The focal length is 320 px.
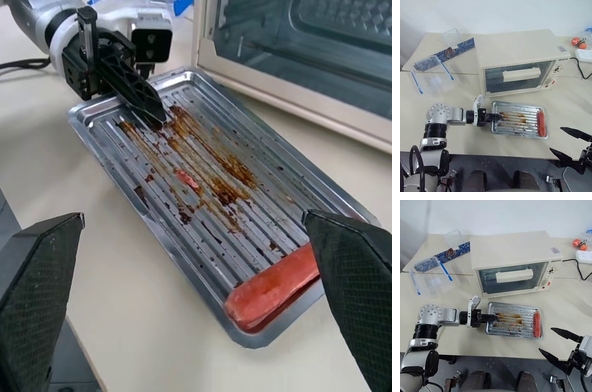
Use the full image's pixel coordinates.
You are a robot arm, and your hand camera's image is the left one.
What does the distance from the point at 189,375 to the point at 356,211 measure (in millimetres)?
170

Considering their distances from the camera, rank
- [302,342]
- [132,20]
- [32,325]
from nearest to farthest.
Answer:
[32,325], [302,342], [132,20]

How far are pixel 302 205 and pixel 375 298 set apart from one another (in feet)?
0.632

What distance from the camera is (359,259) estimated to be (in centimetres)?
7.5

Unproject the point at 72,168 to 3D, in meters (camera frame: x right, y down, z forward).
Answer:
(-0.112, -0.025, 0.287)

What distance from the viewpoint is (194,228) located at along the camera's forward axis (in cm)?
23.6

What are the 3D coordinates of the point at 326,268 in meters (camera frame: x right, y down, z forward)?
(0.036, 0.020, 0.090)

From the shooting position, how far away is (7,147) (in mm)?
303

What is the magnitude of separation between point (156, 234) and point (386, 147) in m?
0.231

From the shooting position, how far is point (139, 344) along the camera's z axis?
0.625ft

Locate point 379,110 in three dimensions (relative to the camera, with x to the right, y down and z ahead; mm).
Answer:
(166, -77, 297)

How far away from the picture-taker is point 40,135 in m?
0.316

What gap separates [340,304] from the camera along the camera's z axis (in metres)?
0.082

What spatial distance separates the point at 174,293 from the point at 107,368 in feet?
0.194

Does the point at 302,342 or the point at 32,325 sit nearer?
the point at 32,325

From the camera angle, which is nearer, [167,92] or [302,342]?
[302,342]

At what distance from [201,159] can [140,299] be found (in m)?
0.127

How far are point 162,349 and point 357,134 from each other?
0.260 m

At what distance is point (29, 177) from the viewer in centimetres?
27.7

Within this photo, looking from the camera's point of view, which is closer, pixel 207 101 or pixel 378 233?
pixel 378 233

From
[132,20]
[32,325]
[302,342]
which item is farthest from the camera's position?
[132,20]

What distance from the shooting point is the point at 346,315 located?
0.080m

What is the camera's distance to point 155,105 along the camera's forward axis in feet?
0.875
